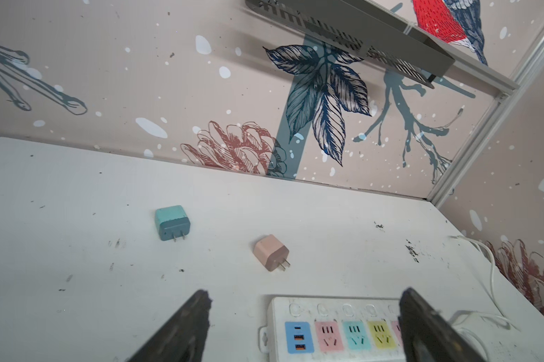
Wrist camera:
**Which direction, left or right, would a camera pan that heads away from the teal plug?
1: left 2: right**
2

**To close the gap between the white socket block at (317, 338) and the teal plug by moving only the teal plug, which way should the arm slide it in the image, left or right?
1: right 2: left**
1

